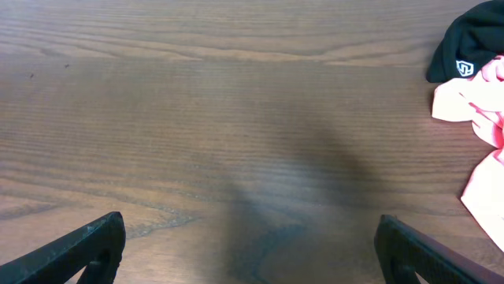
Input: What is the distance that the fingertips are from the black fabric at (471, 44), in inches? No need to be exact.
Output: 11 in.
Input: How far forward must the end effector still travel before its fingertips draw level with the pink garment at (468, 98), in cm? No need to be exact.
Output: 15 cm.
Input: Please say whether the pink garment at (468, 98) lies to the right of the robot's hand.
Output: Yes.
